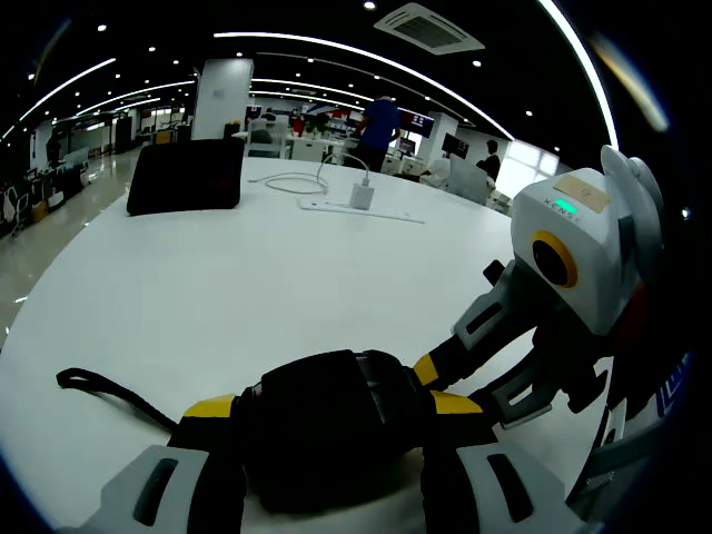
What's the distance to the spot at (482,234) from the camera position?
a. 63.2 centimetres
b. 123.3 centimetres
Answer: a
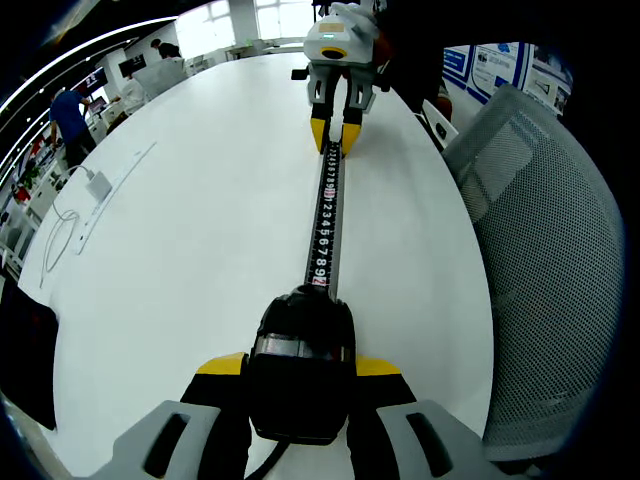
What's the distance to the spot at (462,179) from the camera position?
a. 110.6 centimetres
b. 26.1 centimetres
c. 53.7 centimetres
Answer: b
